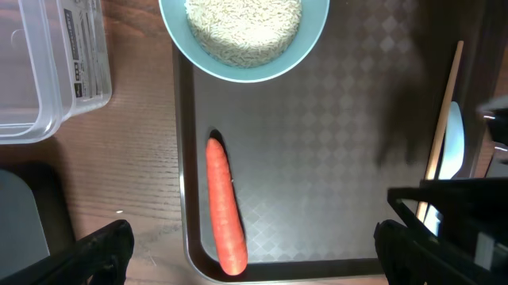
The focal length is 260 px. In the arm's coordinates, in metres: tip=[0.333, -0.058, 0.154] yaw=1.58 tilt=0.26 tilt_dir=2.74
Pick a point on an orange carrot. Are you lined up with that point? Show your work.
Orange carrot: pixel (226, 226)
Spot straight below the gripper: (237, 141)
Offset right in the picture: about -0.012 m
Offset up in the picture: about -0.079 m
Picture right, in the arm's axes = (cos(yaw), sin(yaw)) = (cos(1.58), sin(1.58)) = (-0.009, 1.000)
Picture up, in the arm's axes = (-sin(yaw), cos(yaw)) = (-1.000, -0.009)
Move = offset right * picture right + offset up * picture up = -0.012 * (-0.009, 1.000) + (-0.079) * (-1.000, -0.009) = (0.079, -0.011) m
New position = tip + move = (0.333, -0.058) + (0.079, -0.011) = (0.412, -0.069) m
Distance to move = sqrt(0.079^2 + (-0.011)^2) = 0.080 m
Lined up (within 0.02 m)? 0.080 >= 0.02, so no
